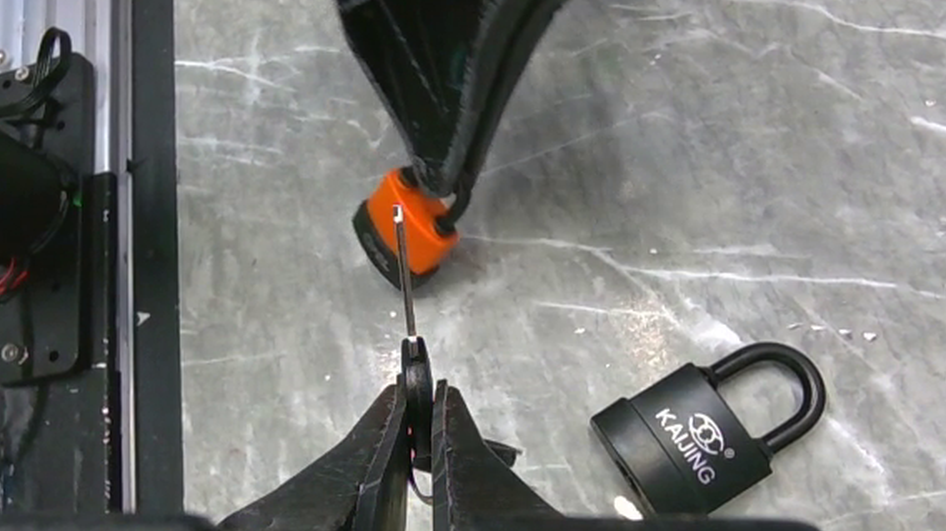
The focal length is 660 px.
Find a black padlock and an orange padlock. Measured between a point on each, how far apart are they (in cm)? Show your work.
Black padlock: pixel (675, 440), depth ≈ 25.4 cm
Orange padlock: pixel (430, 240), depth ≈ 28.1 cm
Difference across the image ≈ 12.5 cm
Depth difference = 28.1 - 25.4 = 2.7 cm
Distance = sqrt(difference across the image^2 + depth difference^2) = sqrt(12.5^2 + 2.7^2) = 12.8 cm
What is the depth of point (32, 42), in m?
0.42
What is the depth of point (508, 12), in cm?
20.5
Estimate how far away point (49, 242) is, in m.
0.36
